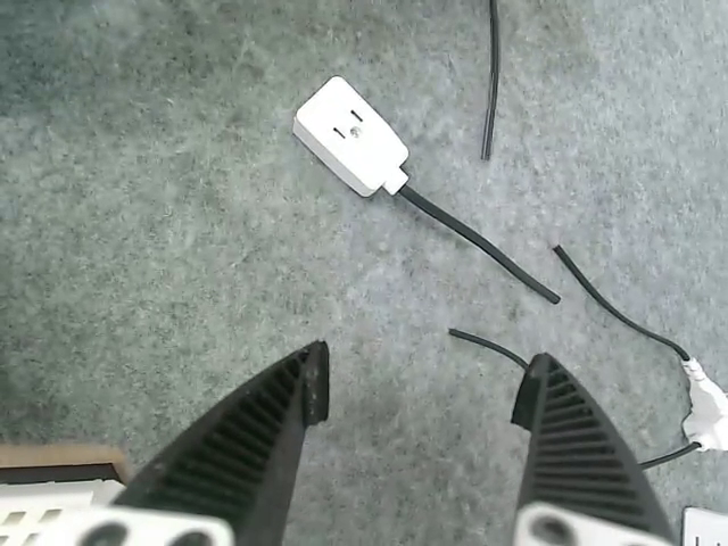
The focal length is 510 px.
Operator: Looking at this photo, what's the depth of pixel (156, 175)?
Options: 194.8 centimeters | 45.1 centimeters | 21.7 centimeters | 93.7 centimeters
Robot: 21.7 centimeters
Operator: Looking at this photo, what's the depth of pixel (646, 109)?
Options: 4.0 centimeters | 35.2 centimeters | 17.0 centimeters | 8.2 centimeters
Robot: 35.2 centimeters
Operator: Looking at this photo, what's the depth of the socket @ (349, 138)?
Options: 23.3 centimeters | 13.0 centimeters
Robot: 23.3 centimeters
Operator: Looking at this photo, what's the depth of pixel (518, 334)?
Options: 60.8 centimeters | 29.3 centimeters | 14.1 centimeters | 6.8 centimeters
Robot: 29.3 centimeters
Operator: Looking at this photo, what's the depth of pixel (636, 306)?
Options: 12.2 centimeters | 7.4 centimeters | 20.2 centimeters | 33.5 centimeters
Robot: 33.5 centimeters
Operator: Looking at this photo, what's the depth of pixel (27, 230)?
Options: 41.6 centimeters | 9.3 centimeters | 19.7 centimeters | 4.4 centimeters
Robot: 19.7 centimeters
